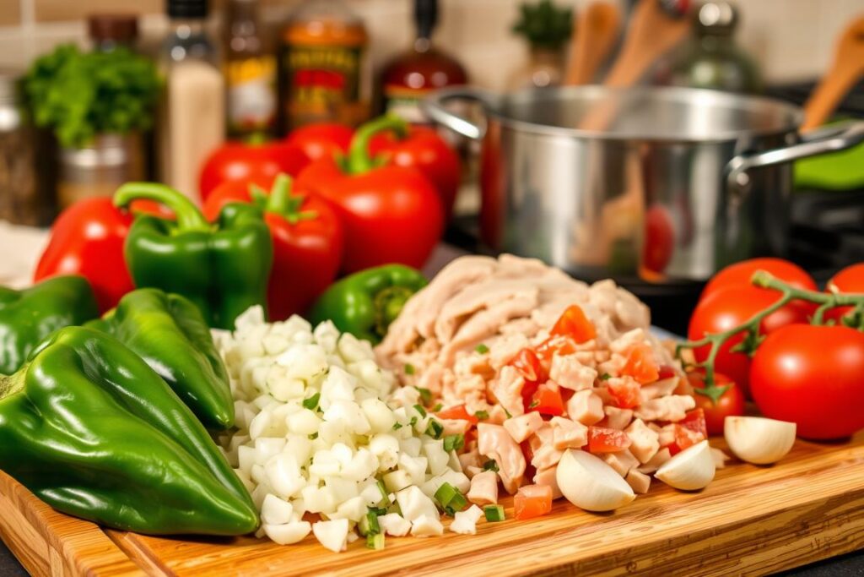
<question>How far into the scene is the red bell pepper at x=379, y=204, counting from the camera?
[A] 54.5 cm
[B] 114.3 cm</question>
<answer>[B]</answer>
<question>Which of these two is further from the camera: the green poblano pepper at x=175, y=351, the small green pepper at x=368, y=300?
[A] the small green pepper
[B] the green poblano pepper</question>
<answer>[A]</answer>
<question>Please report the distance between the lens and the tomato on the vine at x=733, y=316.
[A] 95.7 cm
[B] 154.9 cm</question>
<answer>[A]</answer>
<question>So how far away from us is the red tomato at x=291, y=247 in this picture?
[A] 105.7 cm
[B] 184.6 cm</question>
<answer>[A]</answer>
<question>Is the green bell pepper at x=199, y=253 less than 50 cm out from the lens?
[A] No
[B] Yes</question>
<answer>[A]</answer>
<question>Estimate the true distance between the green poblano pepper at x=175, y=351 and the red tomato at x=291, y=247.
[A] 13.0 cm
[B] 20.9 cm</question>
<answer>[B]</answer>
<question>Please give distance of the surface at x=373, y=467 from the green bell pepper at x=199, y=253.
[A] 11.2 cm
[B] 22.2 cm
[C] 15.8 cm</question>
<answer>[B]</answer>
